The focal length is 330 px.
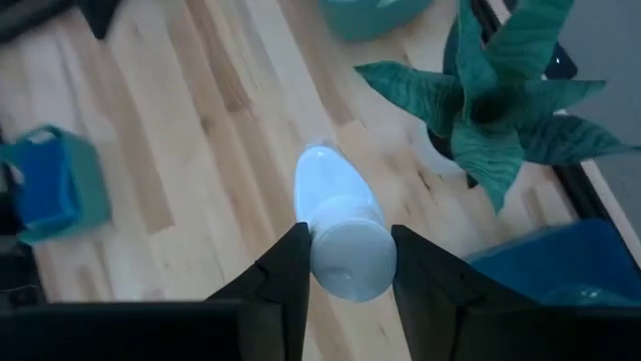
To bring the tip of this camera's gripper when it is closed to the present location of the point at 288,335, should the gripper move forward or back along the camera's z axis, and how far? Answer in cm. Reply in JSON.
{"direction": "back", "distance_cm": 4.2}

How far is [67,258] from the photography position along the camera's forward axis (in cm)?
49.0

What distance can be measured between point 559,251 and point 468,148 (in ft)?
0.738

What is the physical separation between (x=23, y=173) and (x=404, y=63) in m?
0.543

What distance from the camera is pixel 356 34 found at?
16.79 inches

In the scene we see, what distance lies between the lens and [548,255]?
14.52 inches

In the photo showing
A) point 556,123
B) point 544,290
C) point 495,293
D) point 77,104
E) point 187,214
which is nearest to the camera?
point 495,293

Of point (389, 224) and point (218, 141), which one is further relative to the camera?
point (218, 141)

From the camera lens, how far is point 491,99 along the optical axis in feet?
0.902

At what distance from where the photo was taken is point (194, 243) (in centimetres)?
46.3

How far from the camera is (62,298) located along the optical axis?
0.483 m

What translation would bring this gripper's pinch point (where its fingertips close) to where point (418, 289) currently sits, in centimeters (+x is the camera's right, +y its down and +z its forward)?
(1.3, 0.7, -3.1)

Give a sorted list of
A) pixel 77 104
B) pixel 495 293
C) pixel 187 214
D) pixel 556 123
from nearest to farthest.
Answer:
pixel 495 293 < pixel 556 123 < pixel 187 214 < pixel 77 104

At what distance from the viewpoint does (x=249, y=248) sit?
450 mm

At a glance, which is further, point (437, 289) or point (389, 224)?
point (389, 224)

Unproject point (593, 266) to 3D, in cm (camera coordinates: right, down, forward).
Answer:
(30.2, 9.2, 35.6)

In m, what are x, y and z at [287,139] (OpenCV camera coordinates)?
(-0.046, -0.060, 0.458)

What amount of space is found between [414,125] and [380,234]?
0.369 m

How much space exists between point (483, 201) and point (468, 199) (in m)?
0.018

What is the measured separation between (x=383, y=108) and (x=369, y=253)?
1.237 feet

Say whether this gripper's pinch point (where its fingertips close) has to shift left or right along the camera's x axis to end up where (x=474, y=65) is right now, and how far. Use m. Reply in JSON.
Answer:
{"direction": "right", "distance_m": 0.102}

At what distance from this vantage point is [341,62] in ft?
1.502

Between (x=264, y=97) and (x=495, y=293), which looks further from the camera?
(x=264, y=97)

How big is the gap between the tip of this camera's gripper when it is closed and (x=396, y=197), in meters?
0.330

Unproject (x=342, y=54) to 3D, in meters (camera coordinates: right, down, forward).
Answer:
(0.030, -0.181, 0.459)

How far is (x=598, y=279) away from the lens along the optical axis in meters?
0.358

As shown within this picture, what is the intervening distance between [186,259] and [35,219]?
0.198 metres
